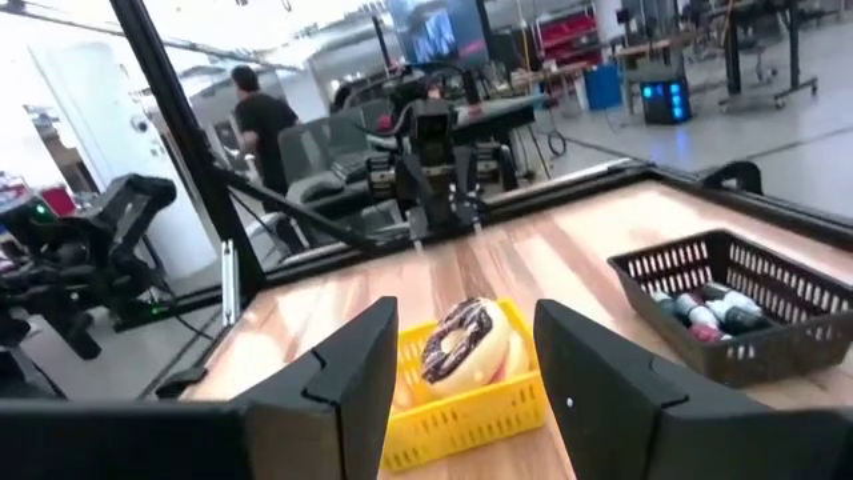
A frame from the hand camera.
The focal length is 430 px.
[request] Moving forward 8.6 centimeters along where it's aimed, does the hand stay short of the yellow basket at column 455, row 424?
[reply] yes
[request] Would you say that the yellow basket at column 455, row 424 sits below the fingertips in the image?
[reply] Yes.
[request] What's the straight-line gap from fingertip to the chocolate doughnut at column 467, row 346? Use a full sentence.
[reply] The gap from the gripper tips to the chocolate doughnut at column 467, row 346 is around 20.6 centimeters.
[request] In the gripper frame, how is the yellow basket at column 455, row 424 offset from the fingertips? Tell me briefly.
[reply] You'd move 0.9 centimeters right, 16.9 centimeters down and 14.1 centimeters forward.
